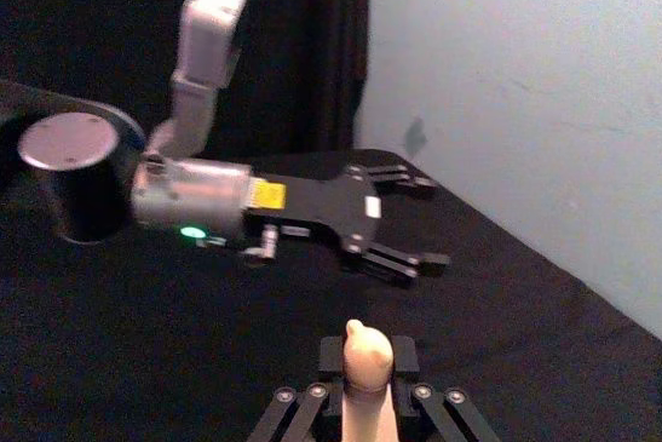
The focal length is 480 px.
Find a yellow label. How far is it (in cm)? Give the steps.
Position in the image: (268, 194)
Edge pixels: (254, 195), (285, 195)
Apparent span = 285 - 254 = 31 px
Real span ≈ 2.2 cm
Depth = focal length · real span / apparent span = 480 · 2.2 / 31 = 34.1 cm
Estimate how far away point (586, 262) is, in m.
0.523
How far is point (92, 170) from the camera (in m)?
0.307
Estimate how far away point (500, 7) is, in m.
0.595
